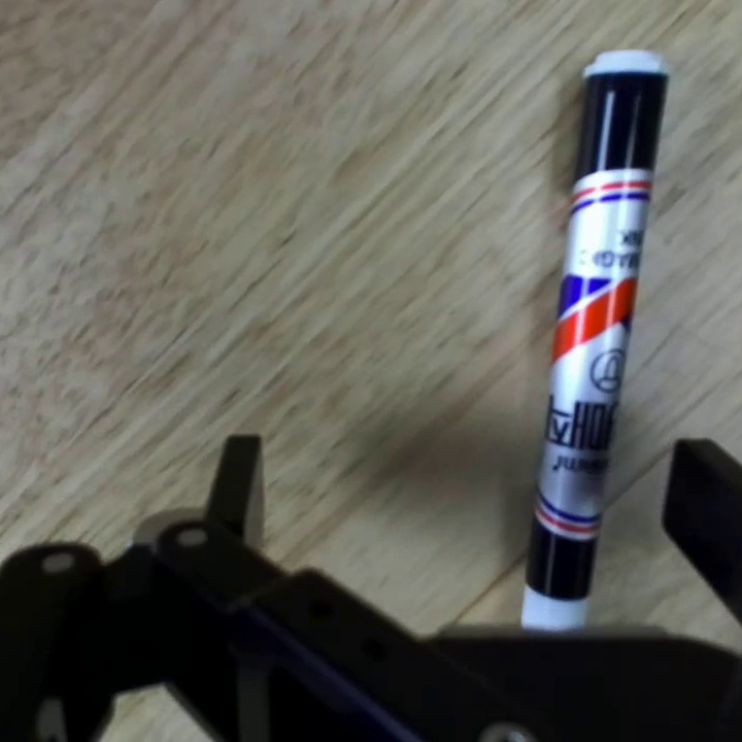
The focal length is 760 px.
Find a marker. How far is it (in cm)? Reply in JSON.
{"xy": [628, 73], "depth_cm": 14.6}
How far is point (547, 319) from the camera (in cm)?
17.2
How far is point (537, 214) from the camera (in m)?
0.166
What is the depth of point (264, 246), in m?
0.166
